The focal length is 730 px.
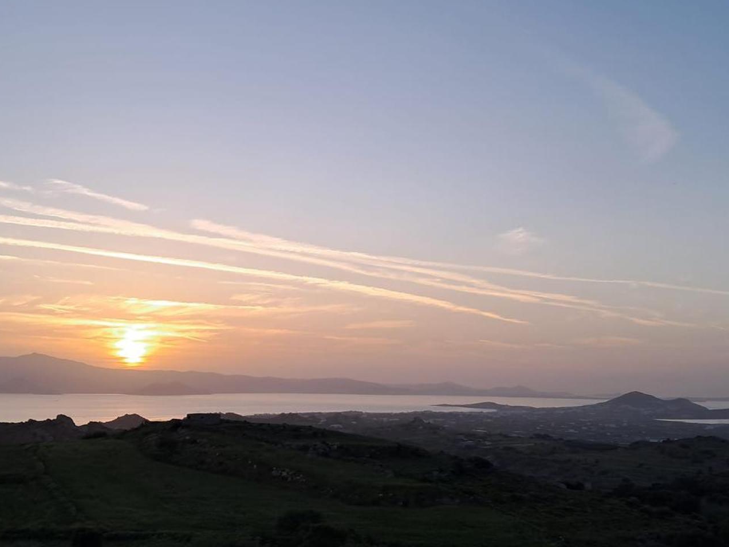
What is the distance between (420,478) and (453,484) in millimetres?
2110

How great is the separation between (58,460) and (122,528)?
17.0 meters

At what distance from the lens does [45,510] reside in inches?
1124

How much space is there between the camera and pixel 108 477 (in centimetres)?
3708

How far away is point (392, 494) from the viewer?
120 feet

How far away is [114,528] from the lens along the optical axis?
25697mm

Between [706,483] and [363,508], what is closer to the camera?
[363,508]

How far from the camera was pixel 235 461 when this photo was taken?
42.3 m

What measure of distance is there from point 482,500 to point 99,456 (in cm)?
2230

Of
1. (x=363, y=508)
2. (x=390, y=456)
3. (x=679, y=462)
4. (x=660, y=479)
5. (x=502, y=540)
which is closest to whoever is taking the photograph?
(x=502, y=540)

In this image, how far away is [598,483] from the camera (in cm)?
5728

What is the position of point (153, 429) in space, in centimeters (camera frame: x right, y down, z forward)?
(-1543, 1143, 5363)

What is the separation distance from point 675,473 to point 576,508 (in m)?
32.5

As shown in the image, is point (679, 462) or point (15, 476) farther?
point (679, 462)

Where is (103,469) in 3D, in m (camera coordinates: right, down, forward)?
(-13.96, 10.48, 39.35)

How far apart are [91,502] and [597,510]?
24.4m

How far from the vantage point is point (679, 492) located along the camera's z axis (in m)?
45.8

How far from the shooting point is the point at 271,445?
162ft

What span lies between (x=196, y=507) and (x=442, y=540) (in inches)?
410

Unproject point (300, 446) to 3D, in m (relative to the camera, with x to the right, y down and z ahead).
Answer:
(-4.41, 11.93, 50.55)

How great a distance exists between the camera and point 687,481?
2073 inches

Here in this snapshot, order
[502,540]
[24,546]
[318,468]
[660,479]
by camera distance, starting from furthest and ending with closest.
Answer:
[660,479] > [318,468] > [502,540] > [24,546]
